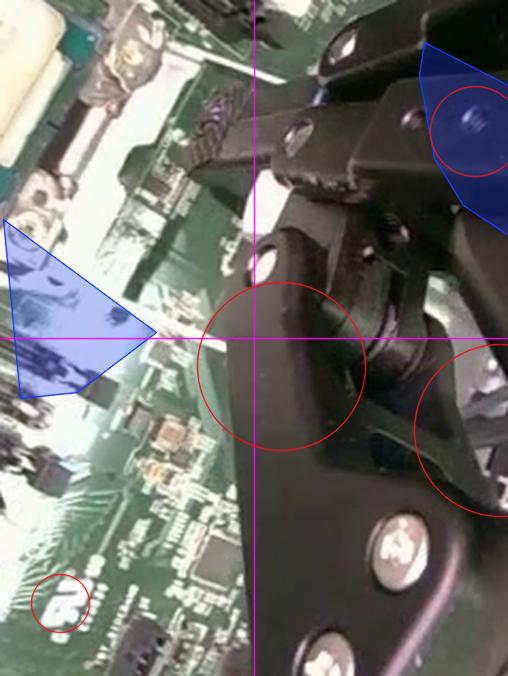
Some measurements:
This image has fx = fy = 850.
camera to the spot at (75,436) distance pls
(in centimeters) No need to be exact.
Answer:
18 centimetres
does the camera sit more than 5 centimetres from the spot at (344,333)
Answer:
Yep
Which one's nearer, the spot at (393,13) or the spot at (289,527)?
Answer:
The spot at (289,527)
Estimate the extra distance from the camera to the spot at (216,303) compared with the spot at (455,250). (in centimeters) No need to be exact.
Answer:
13 centimetres
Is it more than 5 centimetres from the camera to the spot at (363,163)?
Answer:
Yep
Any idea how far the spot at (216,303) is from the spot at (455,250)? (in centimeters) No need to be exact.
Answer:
14 centimetres
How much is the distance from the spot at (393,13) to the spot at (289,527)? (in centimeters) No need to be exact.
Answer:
7 centimetres
